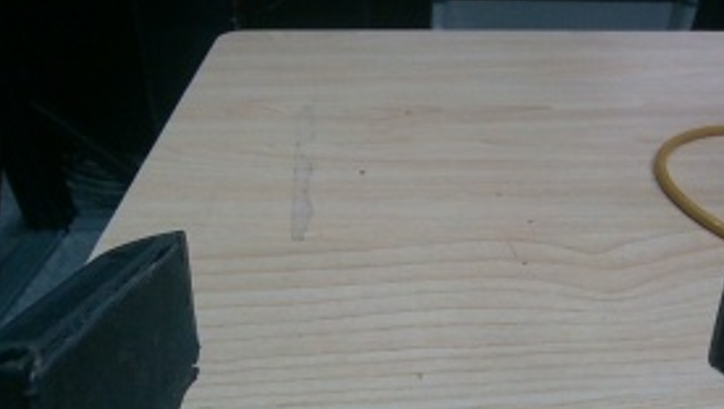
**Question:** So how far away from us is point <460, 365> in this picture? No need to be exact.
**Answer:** 18 centimeters or so.

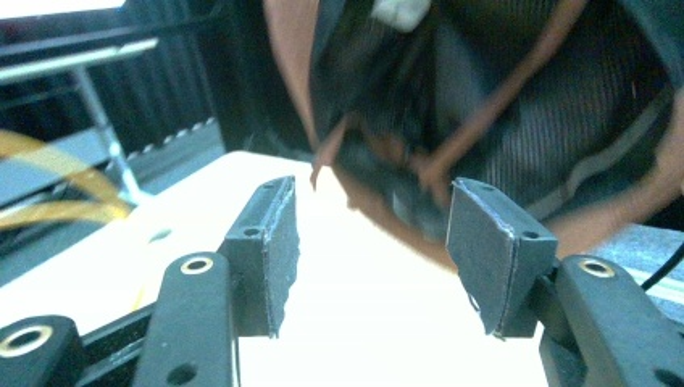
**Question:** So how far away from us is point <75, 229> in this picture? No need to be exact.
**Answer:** 160 centimeters or so.

